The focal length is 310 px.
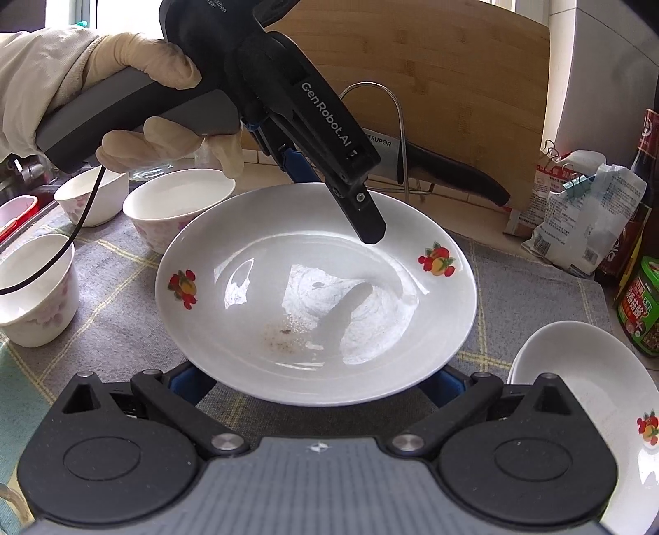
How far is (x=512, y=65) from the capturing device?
0.227 meters

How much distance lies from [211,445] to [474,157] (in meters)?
0.341

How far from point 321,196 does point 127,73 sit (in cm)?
15.0

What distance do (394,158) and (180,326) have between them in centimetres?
27.1

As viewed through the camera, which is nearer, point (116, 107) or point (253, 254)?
point (116, 107)

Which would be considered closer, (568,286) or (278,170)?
(568,286)

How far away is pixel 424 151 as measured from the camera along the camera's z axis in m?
0.283

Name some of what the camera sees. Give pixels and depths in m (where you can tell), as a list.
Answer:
- bowls [173,212]
- glove [136,61]: 0.104 m
- fruit-patterned plate [312,296]: 0.172 m

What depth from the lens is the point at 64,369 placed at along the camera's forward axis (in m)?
0.166

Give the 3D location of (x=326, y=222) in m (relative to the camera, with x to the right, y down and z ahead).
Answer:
(0.005, -0.042, 0.205)

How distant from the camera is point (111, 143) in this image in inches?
4.74

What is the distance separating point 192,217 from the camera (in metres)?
0.227

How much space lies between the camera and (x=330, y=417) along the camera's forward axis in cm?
16.4

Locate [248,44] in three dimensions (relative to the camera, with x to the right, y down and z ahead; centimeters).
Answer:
(-3.2, -10.7, 10.4)

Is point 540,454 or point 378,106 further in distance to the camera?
point 378,106

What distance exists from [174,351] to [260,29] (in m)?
0.199

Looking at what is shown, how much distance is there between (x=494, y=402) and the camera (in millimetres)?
74

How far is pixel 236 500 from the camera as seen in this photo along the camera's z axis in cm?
4.1
